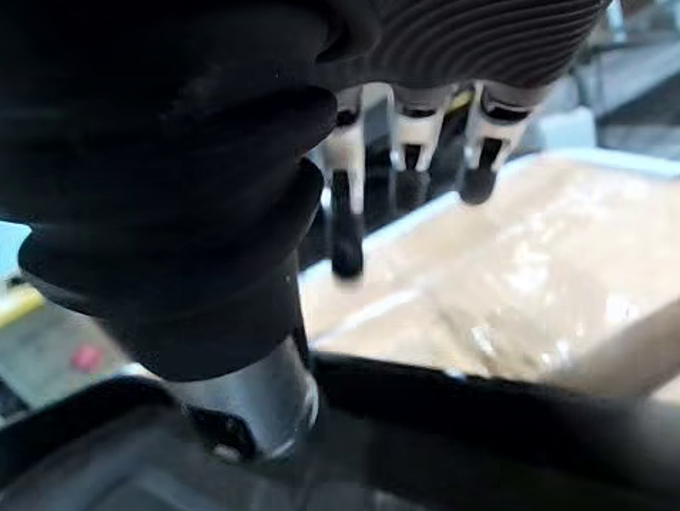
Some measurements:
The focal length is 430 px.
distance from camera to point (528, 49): 7.7 centimeters
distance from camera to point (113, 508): 15.5 centimeters
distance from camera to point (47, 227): 5.6 centimeters
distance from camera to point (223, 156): 5.6 centimeters
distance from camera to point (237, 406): 8.2 centimeters
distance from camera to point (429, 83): 8.7 centimeters
